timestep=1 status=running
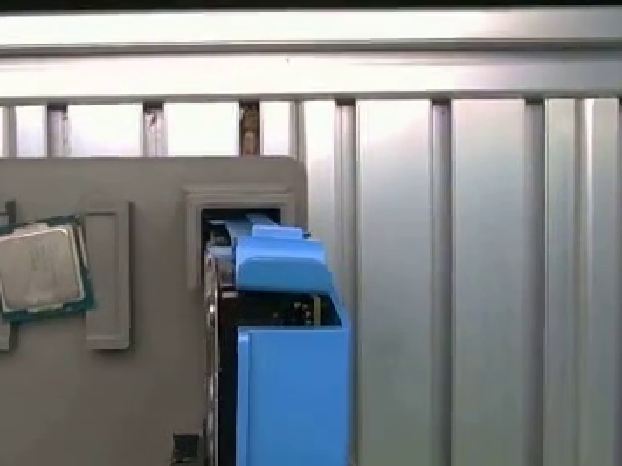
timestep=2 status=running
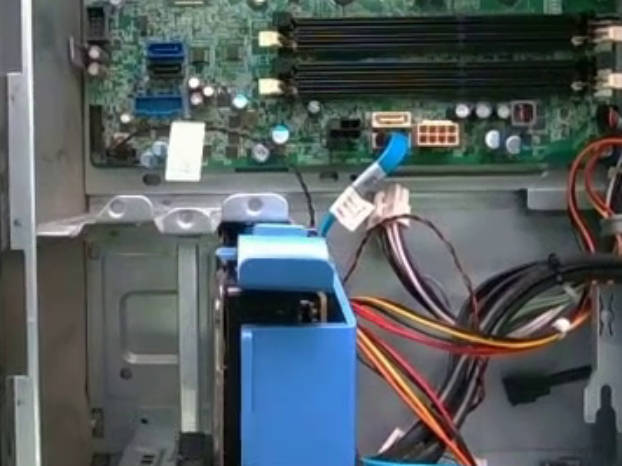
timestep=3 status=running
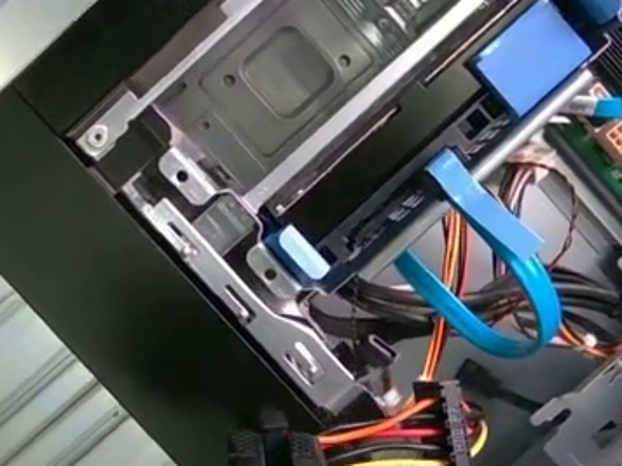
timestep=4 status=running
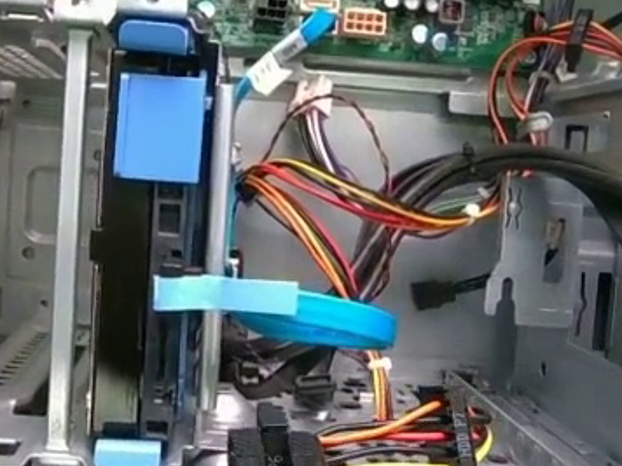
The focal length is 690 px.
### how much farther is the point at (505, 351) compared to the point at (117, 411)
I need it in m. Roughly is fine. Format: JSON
{"answer_m": 0.17}

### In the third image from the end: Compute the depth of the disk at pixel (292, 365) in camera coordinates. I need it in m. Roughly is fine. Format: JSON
{"answer_m": 0.12}

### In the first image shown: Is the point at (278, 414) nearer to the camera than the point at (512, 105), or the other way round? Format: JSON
{"answer": "point at (278, 414)"}

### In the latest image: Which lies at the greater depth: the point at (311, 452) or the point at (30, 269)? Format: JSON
{"answer": "point at (30, 269)"}

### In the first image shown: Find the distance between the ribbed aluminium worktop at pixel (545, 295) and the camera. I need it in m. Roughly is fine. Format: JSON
{"answer_m": 0.31}

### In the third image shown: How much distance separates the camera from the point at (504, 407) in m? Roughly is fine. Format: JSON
{"answer_m": 0.36}

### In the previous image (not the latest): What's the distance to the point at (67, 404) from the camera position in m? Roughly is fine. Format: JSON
{"answer_m": 0.35}

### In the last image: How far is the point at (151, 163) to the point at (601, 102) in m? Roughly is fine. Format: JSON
{"answer_m": 0.19}

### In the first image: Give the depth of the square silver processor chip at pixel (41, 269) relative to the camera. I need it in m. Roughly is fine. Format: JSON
{"answer_m": 0.26}

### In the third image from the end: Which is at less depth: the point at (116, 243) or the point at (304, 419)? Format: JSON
{"answer": "point at (304, 419)"}

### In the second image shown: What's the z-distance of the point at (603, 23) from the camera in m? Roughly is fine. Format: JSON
{"answer_m": 0.32}

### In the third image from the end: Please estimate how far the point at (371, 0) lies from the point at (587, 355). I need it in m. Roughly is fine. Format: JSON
{"answer_m": 0.20}

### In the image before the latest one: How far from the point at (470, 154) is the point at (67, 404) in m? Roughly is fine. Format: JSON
{"answer_m": 0.25}

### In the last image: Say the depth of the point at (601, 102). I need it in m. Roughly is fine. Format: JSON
{"answer_m": 0.28}

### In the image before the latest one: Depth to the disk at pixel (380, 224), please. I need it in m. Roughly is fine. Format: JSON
{"answer_m": 0.20}

